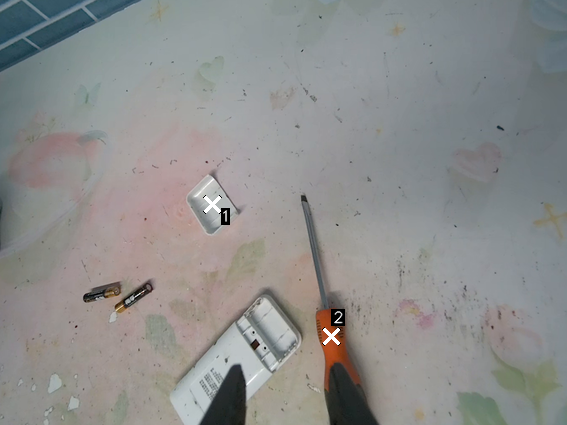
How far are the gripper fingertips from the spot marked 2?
14.4 cm.

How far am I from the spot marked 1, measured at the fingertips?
23.1 cm.

